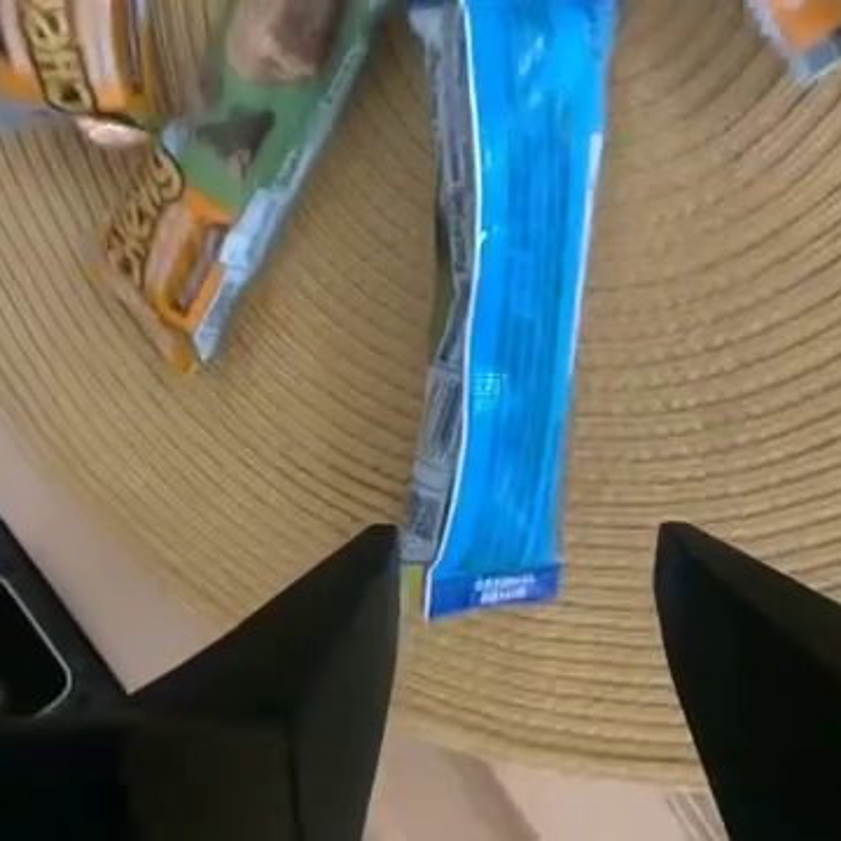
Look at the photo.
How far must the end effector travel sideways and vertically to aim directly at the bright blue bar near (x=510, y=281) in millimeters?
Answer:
Left by 0 millimeters / up by 31 millimeters.
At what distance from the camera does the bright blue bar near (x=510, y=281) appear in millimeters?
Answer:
140 millimeters.
